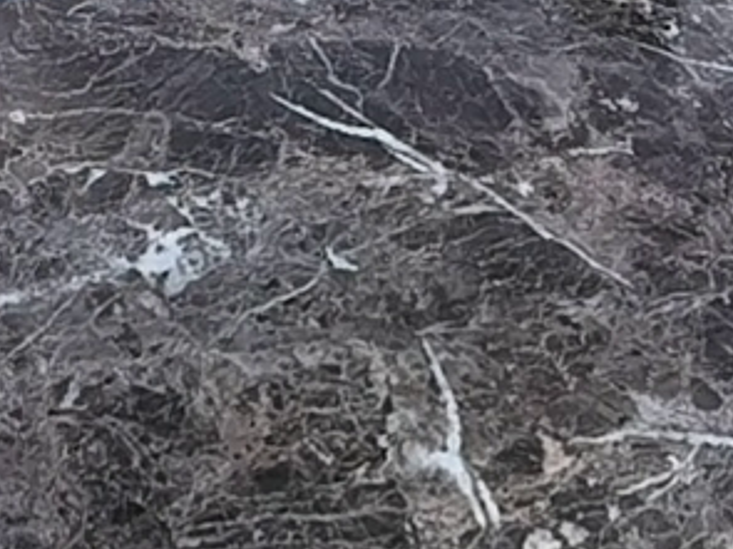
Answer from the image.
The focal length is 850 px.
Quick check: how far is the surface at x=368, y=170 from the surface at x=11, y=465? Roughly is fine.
7 in.
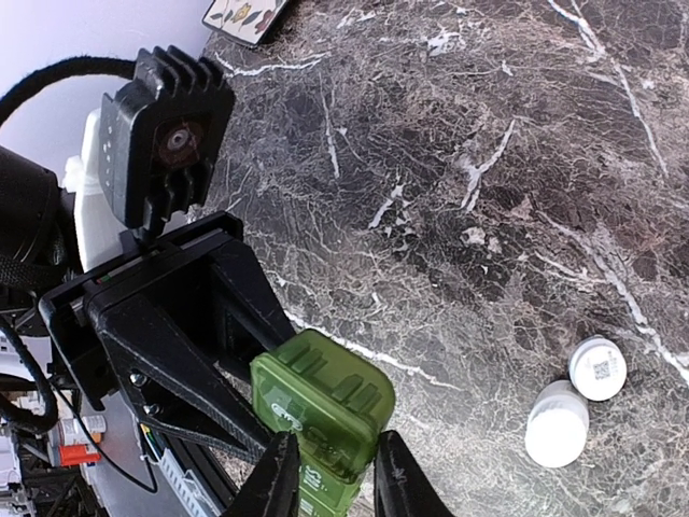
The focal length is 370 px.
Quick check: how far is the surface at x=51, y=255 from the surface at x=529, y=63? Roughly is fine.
13 in.
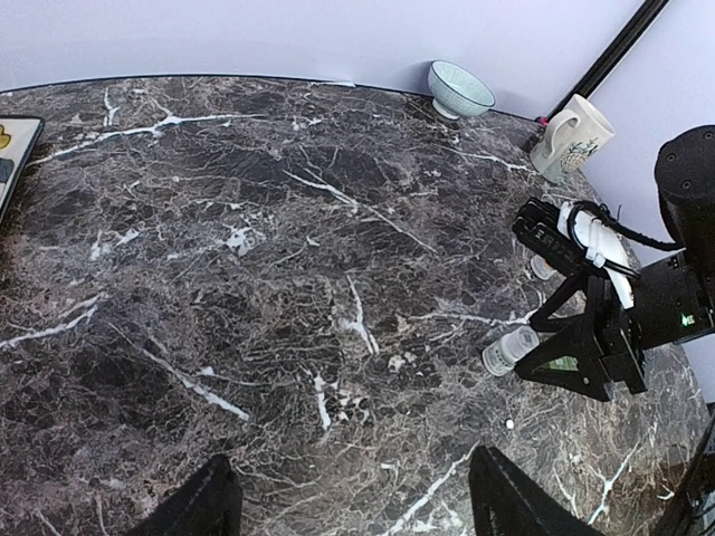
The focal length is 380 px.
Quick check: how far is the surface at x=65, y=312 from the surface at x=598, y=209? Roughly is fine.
14 in.
